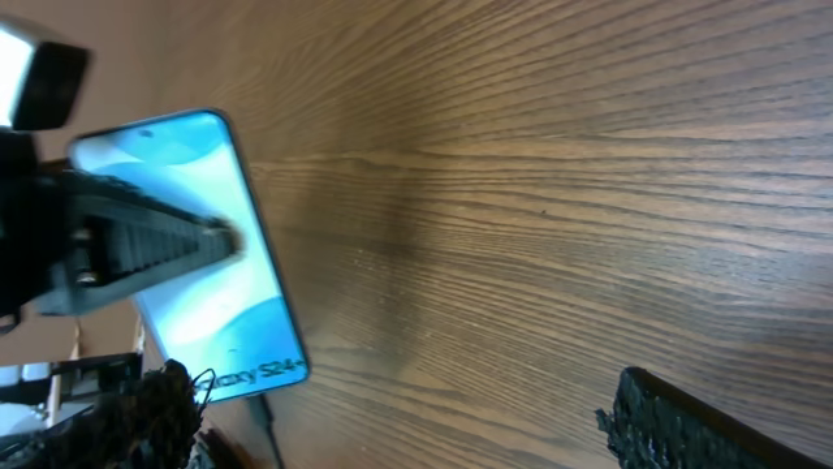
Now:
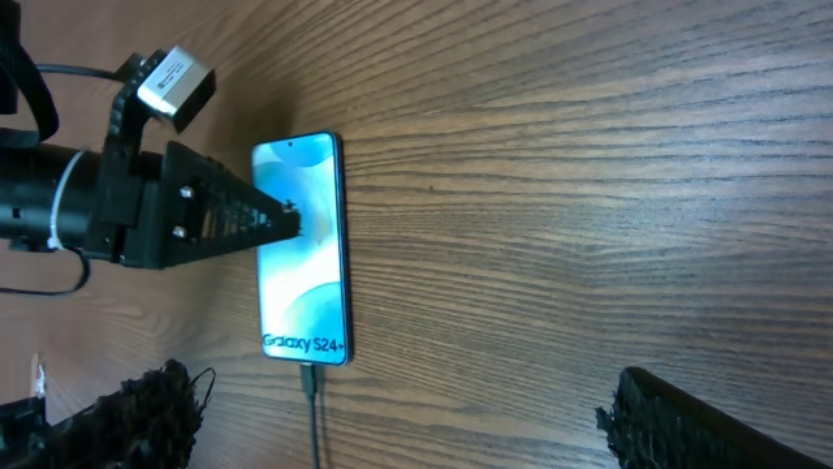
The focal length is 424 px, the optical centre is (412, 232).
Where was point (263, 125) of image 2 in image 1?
[371, 132]
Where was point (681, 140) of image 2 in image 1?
out of view
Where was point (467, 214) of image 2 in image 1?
[580, 243]
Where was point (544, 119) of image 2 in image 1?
[680, 155]
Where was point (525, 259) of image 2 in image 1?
[641, 298]
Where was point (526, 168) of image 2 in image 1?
[653, 204]
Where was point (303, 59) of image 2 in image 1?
[421, 72]
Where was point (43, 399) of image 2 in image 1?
[140, 355]
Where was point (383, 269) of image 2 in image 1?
[481, 286]
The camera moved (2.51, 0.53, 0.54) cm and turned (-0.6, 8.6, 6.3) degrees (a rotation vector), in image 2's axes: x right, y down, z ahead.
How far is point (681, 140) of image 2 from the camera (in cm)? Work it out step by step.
Match in image 1: out of view, so can't triangulate
Estimated depth ~ 17.1 cm
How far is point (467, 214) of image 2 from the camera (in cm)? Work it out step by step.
Match in image 1: (580, 243)
Lens distortion: small
With the camera's turn undone = (580, 243) rotated by (0.6, -8.6, -6.3) degrees = (510, 224)
Parallax in x = 510 - 467 = 43 px
Pixels from centre = 510 - 412 = 98 px
Depth = (focal length * move right - pixels from centre * move ahead) / parallax = (424 * 2.51 - 98 * 0.54) / 43 = (1064.24 - 52.92) / 43 = 1011.32 / 43 = 23.5 cm
